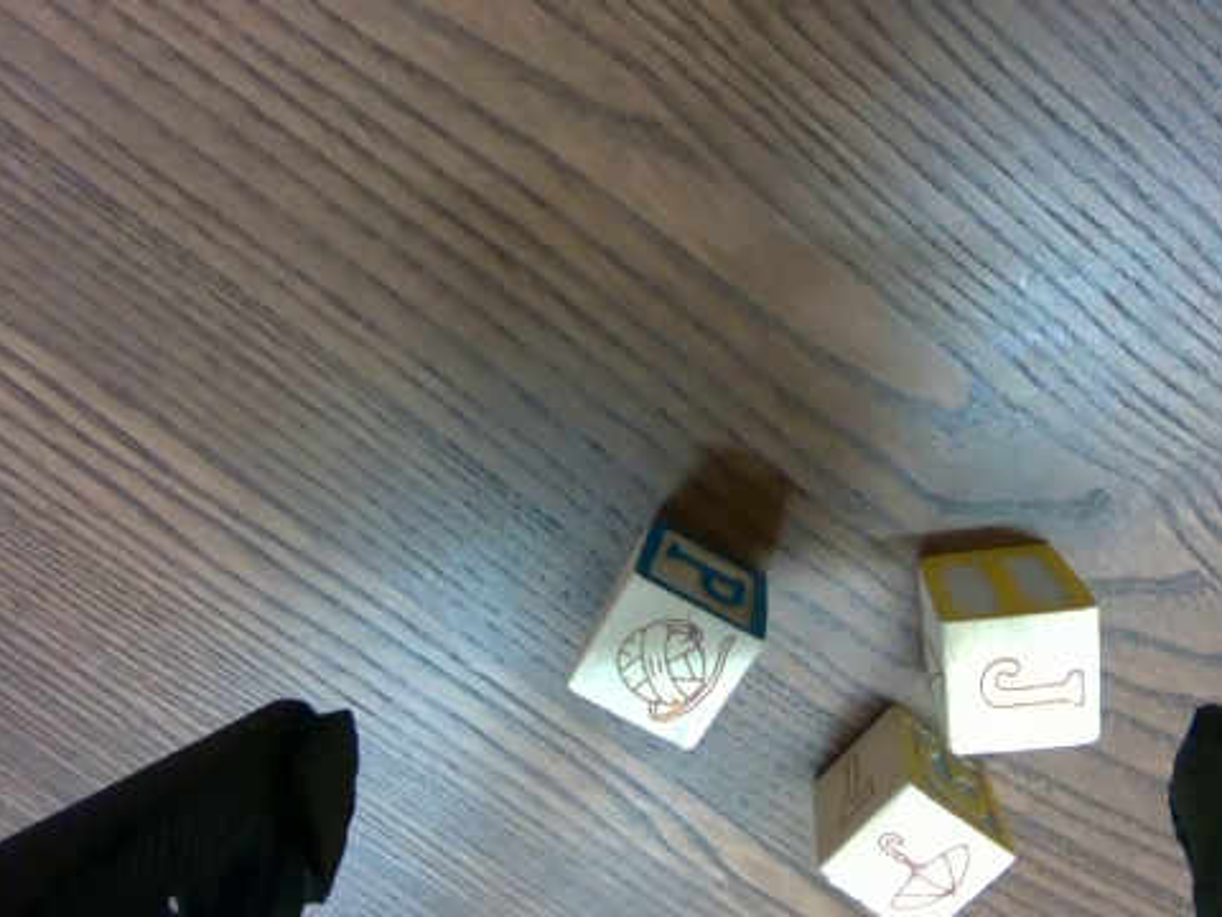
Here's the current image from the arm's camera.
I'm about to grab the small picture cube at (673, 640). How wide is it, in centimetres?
About 3.0 centimetres.
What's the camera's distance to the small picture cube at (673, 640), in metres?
About 0.162 metres.
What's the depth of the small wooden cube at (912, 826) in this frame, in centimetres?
About 17.3 centimetres.
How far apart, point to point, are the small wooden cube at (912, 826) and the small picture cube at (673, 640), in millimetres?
About 65 millimetres.
